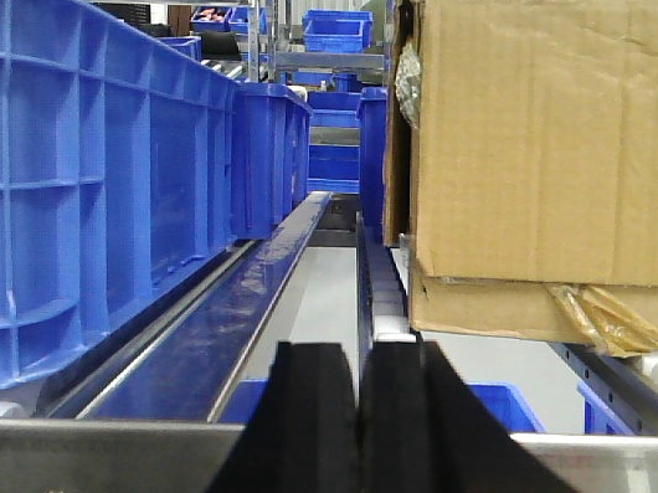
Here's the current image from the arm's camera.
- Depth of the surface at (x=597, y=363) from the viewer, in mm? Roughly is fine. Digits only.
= 362
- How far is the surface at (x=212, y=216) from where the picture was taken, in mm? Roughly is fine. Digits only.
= 553
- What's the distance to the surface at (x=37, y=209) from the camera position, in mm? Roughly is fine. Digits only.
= 263
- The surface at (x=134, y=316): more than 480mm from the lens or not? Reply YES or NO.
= NO
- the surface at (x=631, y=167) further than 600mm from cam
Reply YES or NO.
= NO
